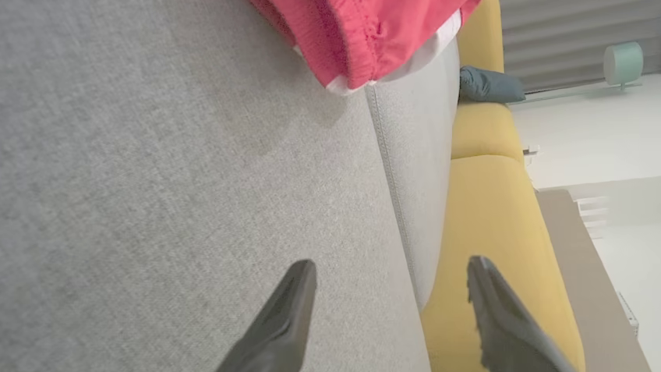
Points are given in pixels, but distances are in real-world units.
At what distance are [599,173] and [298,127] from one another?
215.9cm

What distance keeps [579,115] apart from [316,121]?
3.064m

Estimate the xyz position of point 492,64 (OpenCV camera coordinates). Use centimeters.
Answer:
(111.5, -84.4, 260.7)

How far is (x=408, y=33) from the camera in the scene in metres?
0.203

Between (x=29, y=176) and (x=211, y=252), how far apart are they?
2.71 inches

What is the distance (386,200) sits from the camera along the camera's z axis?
427mm

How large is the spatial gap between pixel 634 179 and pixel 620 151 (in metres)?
0.353

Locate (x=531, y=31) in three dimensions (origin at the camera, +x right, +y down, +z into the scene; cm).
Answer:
(178.0, -137.9, 331.2)

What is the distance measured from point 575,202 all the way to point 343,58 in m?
1.991

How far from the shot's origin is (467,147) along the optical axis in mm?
1768

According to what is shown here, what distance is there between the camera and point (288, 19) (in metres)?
0.196

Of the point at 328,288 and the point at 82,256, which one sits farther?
the point at 328,288

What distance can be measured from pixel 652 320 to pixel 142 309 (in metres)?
1.811

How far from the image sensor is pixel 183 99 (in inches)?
6.70

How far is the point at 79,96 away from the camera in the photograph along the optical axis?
0.133 meters

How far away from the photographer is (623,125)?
7.586 feet

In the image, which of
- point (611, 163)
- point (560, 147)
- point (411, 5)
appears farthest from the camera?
point (560, 147)

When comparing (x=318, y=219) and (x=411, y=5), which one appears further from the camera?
(x=318, y=219)

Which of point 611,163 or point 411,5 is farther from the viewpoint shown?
point 611,163

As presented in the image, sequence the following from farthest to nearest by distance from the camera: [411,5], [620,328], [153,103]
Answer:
[620,328] > [411,5] > [153,103]

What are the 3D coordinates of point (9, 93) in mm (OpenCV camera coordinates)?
(-86, -24, 117)

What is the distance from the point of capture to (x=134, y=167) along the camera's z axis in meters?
0.146

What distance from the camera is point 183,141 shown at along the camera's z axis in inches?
6.54
